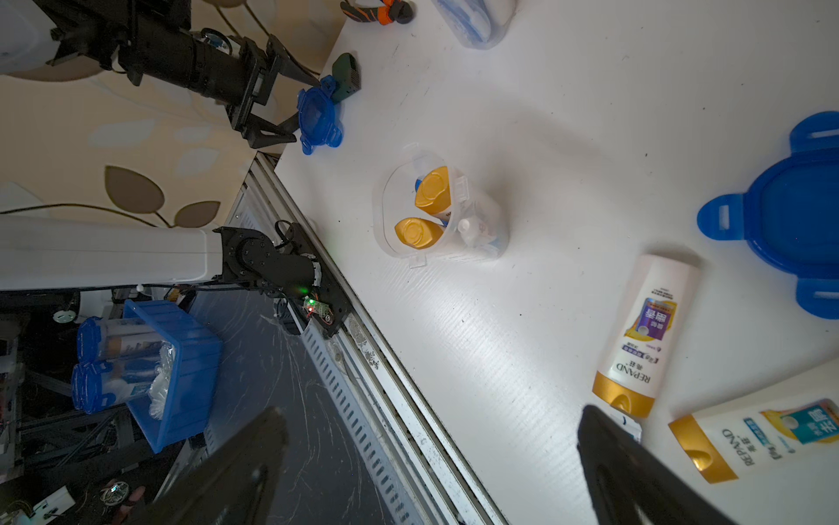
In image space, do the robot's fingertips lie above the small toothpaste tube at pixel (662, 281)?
No.

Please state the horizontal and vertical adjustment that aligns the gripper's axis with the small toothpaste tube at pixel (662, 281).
Right by 17.9 cm, down by 2.9 cm.

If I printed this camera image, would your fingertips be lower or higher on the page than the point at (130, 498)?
Higher.

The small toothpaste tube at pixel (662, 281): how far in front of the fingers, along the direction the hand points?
Roughly 13.2 cm.

